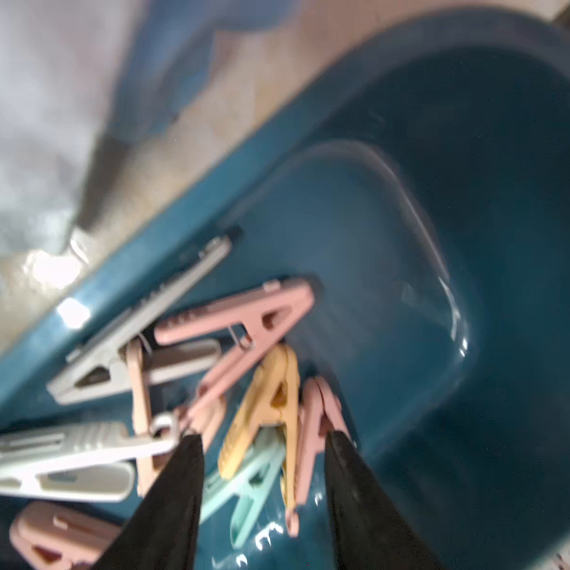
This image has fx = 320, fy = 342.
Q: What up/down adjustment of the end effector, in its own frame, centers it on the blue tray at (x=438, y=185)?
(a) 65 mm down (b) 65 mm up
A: (b) 65 mm up
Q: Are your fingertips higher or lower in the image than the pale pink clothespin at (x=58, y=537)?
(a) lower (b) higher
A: (b) higher
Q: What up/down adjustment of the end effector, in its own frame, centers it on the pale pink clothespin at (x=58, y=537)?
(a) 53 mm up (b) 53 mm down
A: (b) 53 mm down
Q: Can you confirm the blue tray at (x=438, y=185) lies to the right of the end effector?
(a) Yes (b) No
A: (a) Yes
